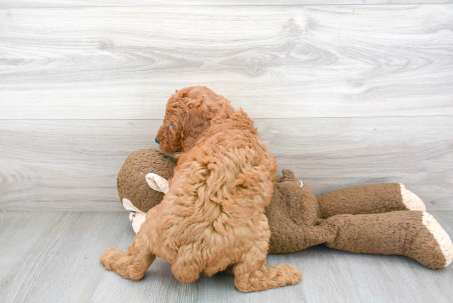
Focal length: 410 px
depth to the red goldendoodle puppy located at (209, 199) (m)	0.679
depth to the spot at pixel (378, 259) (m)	0.825
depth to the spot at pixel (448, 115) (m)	0.927
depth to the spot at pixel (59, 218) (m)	0.988
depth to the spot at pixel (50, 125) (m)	0.944
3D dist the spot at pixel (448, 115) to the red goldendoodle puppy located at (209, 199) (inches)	23.7
